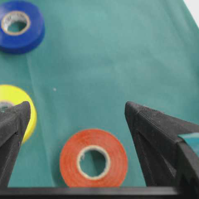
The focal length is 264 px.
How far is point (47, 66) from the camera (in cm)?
35.1
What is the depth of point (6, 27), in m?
0.358
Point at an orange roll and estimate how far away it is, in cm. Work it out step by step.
Location: (69, 157)
Endpoints: (60, 157), (127, 157)
Size in pixels = 127 - 60 = 67 px
Real size: about 7.5 cm
Distance from the camera = focal length * real size / size in pixels = 264 * 7.5 / 67 = 29.6 cm
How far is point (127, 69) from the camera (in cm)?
35.0
